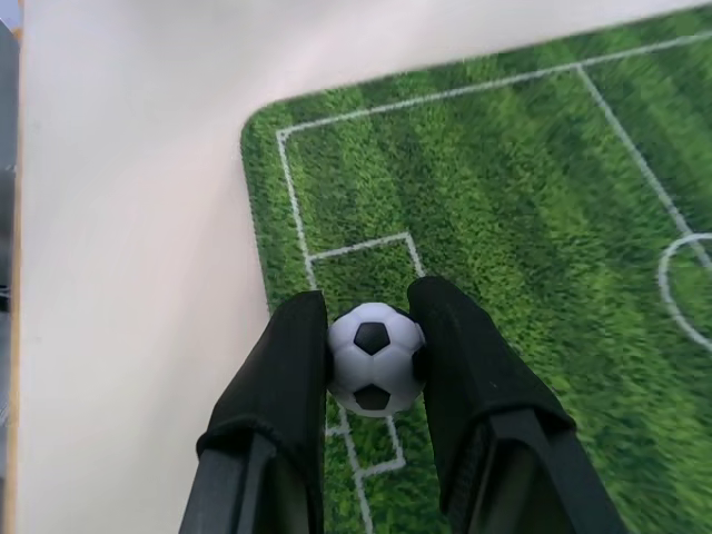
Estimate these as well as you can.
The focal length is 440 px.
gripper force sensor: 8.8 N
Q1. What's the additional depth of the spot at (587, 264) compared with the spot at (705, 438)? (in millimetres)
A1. About 22 millimeters

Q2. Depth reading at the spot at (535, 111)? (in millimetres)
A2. About 155 millimeters

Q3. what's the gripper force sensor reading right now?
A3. the gripper force sensor reads 8.8 N.

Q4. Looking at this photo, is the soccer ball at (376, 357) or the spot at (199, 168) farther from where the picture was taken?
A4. The spot at (199, 168)

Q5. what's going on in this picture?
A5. a black two-fingered gripper is holding a small toy soccer ball above a mat printed like a football pitch, on a pale table.

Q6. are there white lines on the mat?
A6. yes, the mat has white lines on it.

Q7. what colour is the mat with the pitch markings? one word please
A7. green

